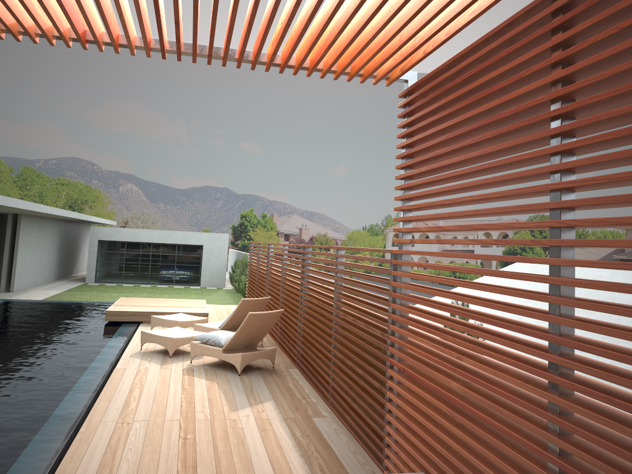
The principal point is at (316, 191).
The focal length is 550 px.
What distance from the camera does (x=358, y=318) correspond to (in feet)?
17.3

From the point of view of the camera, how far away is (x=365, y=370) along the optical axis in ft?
16.4

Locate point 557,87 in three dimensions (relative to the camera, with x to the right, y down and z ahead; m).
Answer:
(1.14, -0.49, 2.57)

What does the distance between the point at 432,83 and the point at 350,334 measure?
8.90ft

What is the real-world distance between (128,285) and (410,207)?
81.7 ft

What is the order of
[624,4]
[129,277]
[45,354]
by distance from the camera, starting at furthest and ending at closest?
1. [129,277]
2. [45,354]
3. [624,4]

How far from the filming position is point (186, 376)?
22.6 ft

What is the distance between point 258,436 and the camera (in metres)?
4.93

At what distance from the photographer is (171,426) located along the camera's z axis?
5048 mm

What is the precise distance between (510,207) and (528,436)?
1.11 m

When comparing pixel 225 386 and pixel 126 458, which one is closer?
pixel 126 458

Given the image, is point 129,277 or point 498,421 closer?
point 498,421

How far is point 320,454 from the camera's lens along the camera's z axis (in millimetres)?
4566

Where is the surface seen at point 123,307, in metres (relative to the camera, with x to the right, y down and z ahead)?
(-4.03, 2.43, 11.42)

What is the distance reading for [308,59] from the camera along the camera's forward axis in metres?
4.26

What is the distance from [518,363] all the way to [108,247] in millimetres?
27167

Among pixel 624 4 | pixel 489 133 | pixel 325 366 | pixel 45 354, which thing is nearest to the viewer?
pixel 624 4

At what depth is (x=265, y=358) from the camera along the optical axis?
7.46 m

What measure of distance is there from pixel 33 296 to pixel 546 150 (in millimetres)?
20806

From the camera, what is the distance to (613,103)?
89.9 inches

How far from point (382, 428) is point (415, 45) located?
3027mm

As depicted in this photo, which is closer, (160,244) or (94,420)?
(94,420)

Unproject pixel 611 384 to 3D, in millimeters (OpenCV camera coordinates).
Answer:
(4387, 2861, 8085)
